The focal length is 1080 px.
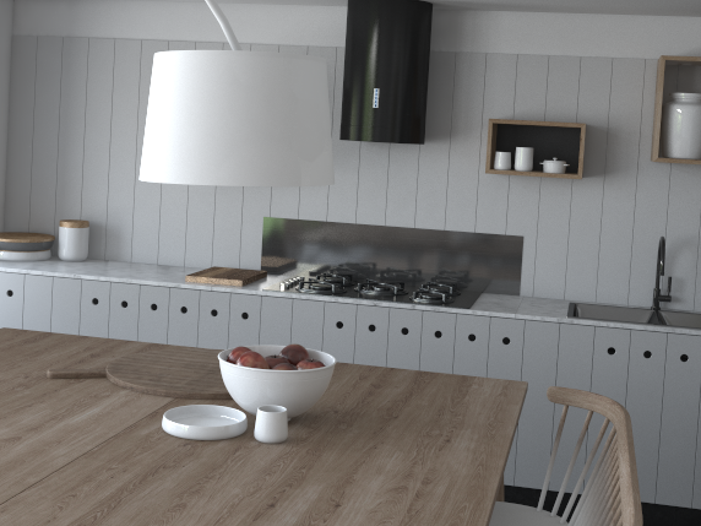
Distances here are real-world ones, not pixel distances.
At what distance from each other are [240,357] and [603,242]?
2.90 metres

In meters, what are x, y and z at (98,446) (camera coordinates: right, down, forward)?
(-0.59, 0.43, 2.59)

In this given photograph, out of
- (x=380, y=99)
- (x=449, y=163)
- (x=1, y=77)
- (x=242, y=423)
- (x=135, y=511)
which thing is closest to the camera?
(x=135, y=511)

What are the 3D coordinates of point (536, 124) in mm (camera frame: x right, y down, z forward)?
(870, -650, 5048)

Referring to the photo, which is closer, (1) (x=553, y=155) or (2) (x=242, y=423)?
(2) (x=242, y=423)

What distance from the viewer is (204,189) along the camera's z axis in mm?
5705

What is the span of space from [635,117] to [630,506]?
130 inches

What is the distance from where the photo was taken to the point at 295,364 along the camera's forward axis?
9.69ft

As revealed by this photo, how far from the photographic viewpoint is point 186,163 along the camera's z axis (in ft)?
7.58

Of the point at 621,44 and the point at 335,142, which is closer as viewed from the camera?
the point at 621,44

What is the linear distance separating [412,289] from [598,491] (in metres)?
2.63

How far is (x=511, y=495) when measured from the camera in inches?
194

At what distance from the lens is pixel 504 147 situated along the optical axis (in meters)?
5.33

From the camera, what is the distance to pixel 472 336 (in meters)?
5.45

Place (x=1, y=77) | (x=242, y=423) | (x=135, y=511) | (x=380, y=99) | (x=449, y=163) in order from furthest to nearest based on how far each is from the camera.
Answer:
(x=1, y=77) → (x=449, y=163) → (x=380, y=99) → (x=242, y=423) → (x=135, y=511)

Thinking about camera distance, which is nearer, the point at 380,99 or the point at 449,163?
the point at 380,99

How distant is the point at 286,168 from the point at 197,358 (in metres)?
1.33

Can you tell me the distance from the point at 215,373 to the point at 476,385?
0.81 m

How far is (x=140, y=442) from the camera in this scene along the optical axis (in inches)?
104

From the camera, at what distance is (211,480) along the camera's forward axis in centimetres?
240

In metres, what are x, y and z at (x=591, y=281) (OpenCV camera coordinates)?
(1.18, 0.09, 5.31)

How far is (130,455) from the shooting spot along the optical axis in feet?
8.33

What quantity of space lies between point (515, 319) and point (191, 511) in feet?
9.37
